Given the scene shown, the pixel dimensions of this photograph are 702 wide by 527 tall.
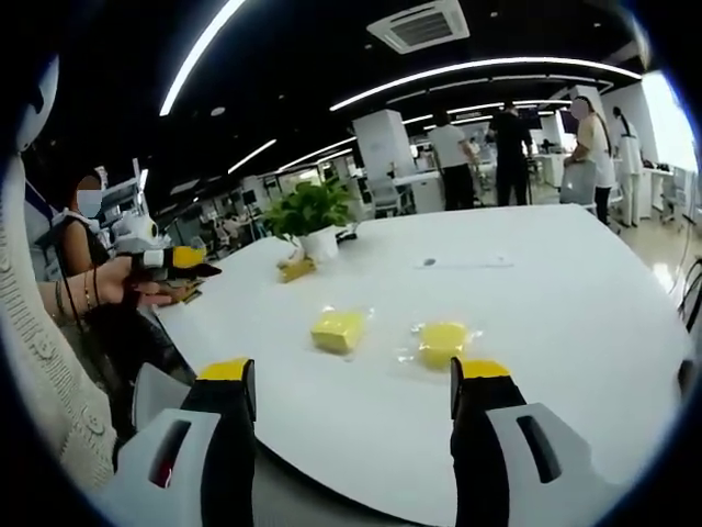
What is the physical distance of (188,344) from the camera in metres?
0.571

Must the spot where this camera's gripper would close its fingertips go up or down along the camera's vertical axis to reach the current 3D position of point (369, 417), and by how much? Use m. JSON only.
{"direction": "down", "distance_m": 0.167}

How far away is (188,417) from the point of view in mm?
50

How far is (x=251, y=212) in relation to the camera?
5.658 meters

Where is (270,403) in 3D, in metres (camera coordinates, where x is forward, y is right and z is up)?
(0.327, -0.143, -0.250)

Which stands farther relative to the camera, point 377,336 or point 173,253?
point 377,336

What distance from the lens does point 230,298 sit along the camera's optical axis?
2.777 feet

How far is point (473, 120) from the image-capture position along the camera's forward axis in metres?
4.641

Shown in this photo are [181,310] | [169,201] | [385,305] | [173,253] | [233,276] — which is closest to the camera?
[173,253]

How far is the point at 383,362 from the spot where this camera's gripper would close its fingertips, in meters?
0.270

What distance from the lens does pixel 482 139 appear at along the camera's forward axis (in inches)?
183.44

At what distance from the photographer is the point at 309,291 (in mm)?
710

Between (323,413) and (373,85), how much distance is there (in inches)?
177.71

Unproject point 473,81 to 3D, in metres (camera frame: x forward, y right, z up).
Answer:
(3.565, 2.740, 4.044)

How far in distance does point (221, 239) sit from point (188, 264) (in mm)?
6071

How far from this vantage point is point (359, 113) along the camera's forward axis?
4970mm

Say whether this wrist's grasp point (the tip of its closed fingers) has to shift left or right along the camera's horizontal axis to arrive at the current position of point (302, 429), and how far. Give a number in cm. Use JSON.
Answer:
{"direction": "left", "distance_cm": 8.6}

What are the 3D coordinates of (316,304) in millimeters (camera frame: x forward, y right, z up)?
(624, -100, -125)

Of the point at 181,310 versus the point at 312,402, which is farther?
the point at 181,310

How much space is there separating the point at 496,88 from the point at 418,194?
432.3cm

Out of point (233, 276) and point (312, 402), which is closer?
point (312, 402)

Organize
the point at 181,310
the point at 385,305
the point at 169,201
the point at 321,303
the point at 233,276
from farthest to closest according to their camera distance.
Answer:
the point at 169,201 → the point at 233,276 → the point at 181,310 → the point at 321,303 → the point at 385,305

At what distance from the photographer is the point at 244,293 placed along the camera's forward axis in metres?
0.851

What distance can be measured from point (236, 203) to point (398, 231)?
5.971 meters

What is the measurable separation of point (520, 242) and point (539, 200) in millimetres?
4058

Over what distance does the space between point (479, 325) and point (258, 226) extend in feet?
19.156

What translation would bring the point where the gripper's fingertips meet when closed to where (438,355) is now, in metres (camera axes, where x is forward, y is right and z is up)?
(0.185, 0.118, -0.090)
